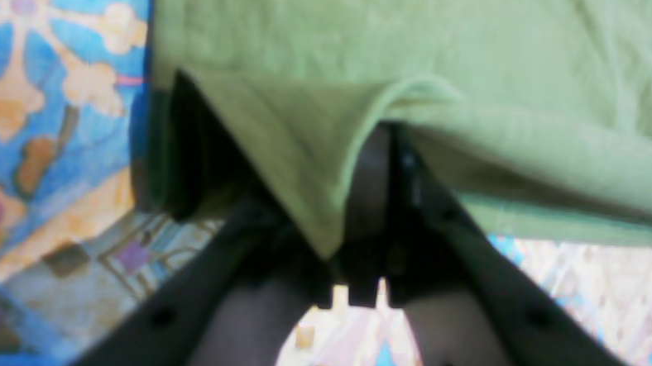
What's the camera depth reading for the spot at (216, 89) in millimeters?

Along the camera's viewing axis, the spot at (216, 89) is 120 mm out.

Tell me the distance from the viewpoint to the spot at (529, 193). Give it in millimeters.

The camera sees the spot at (529, 193) at a depth of 191 mm.

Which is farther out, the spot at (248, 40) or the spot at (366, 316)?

Between the spot at (248, 40) and the spot at (366, 316), the greater distance from the camera belongs to the spot at (366, 316).

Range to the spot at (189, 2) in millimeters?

The spot at (189, 2) sits 134 mm from the camera.

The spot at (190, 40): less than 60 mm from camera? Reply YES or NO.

NO

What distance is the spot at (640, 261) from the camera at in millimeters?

The distance between the lens and the spot at (640, 261) is 268 mm.

